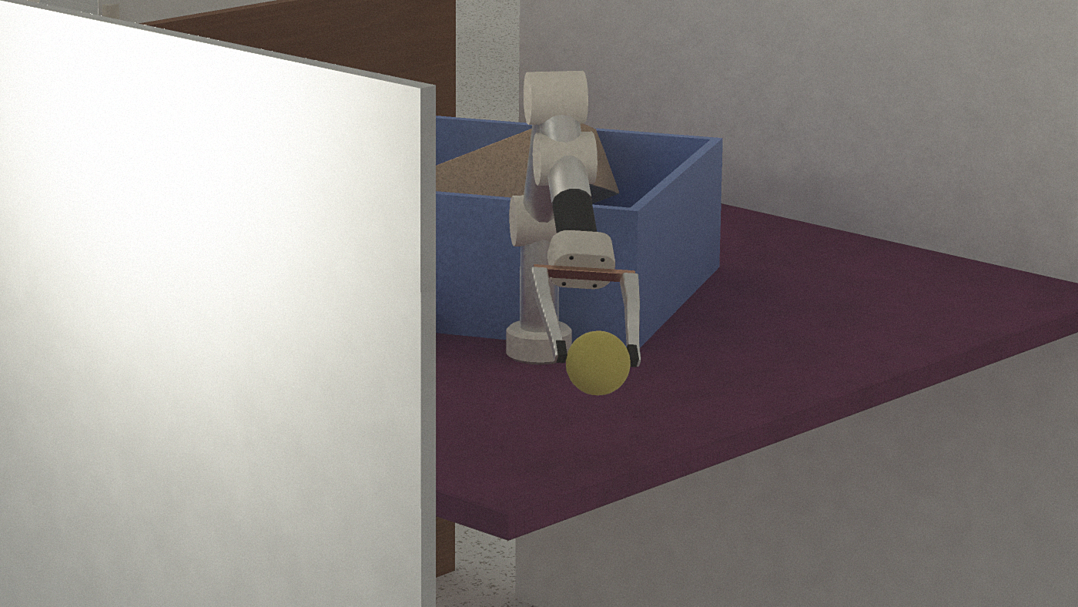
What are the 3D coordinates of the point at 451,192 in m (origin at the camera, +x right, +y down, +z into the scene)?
(-0.107, -0.137, 3.699)

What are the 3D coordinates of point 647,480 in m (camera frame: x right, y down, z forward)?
(0.113, 0.184, 3.140)

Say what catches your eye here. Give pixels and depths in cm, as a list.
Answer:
- ball [597, 363]: 308.2 cm

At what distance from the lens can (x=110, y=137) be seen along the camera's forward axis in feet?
10.129

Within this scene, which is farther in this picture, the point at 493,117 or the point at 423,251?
the point at 493,117

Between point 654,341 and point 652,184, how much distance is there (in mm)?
366

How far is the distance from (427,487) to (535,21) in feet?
5.306

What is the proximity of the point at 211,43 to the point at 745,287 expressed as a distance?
1.041 metres

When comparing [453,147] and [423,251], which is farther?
[453,147]

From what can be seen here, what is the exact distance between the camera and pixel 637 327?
124.22 inches

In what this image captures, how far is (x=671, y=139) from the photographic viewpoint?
3.842 metres

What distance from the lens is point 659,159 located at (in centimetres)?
385.4

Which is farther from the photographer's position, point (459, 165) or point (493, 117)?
point (493, 117)

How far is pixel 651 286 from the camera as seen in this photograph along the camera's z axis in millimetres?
3556

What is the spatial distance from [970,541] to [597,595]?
28.06 inches

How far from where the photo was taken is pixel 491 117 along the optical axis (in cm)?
793.6

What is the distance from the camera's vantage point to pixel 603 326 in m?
3.518

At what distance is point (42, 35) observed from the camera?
313.1 centimetres
